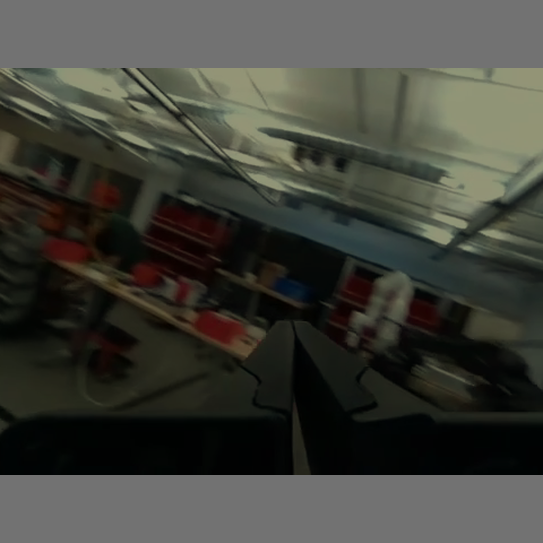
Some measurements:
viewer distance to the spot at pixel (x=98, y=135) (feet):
15.7
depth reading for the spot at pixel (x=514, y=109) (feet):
8.4
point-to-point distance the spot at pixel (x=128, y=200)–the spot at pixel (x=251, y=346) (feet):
10.8
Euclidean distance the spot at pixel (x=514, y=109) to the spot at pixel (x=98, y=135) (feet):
15.1
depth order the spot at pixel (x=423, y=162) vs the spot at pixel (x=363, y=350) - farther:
spot at pixel (x=423, y=162)
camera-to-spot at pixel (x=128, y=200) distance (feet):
15.5
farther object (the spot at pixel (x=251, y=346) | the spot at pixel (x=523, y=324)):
spot at pixel (x=523, y=324)
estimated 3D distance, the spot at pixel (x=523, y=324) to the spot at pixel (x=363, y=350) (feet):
9.6
